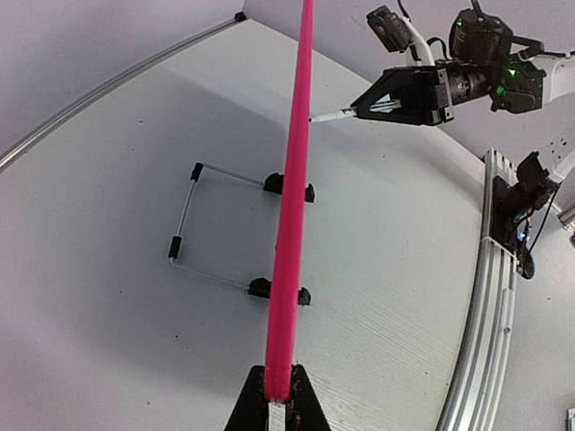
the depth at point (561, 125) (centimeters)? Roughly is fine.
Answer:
57 cm.
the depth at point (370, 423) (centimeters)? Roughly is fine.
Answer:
33 cm.
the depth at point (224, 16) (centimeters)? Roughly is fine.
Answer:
72 cm.
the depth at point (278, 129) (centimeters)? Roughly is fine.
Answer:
54 cm.
